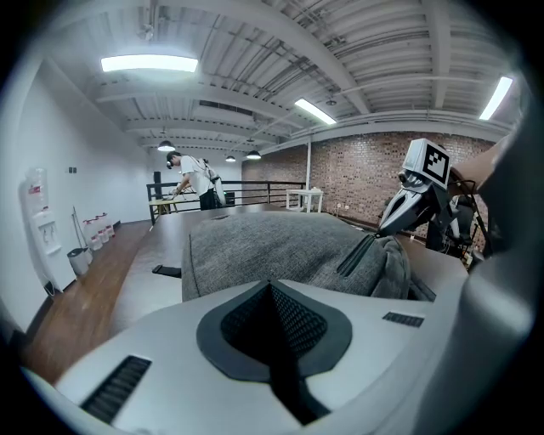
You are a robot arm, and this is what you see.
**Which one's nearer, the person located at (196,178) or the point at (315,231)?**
point at (315,231)

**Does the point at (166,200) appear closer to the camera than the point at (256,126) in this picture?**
Yes

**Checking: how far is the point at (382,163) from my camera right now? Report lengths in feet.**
8.0

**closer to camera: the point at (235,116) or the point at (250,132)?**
point at (235,116)

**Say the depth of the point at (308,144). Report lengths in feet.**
13.2

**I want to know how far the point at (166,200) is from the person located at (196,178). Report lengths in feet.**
2.3

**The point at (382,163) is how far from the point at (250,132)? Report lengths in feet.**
14.6

